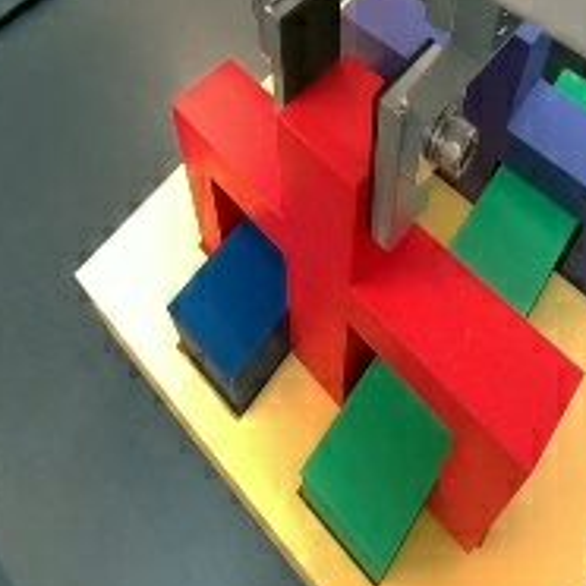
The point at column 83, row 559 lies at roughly twenty-four centimetres from the camera.
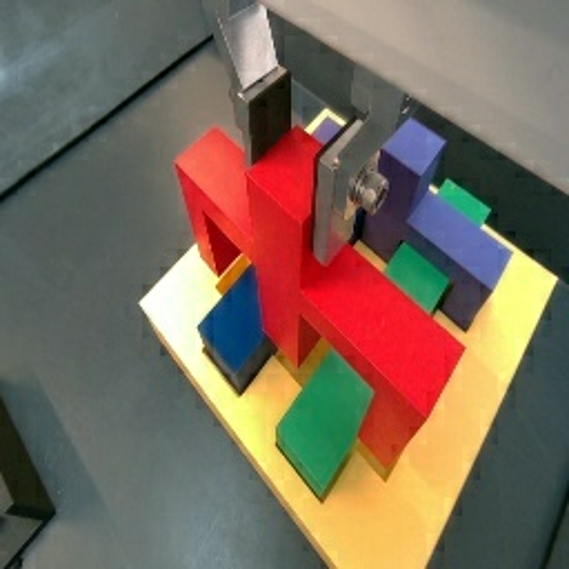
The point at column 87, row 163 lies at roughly forty centimetres from the camera.
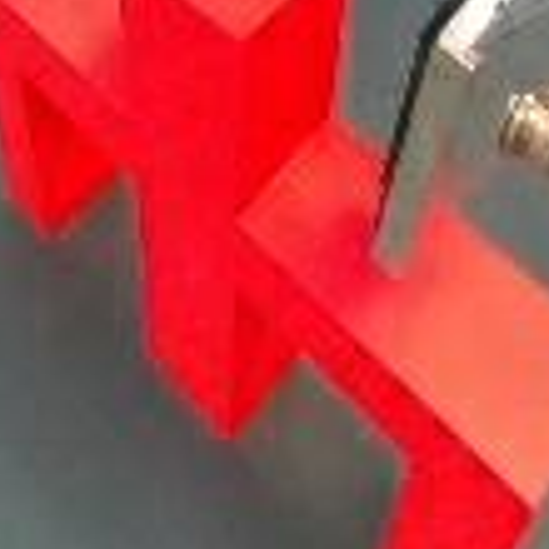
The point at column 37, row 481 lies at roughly nineteen centimetres from the camera.
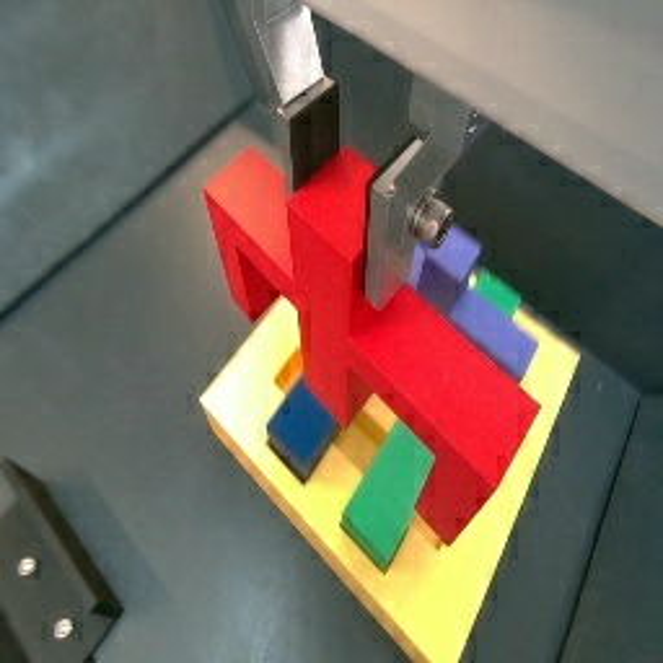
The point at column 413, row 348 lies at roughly fifteen centimetres from the camera.
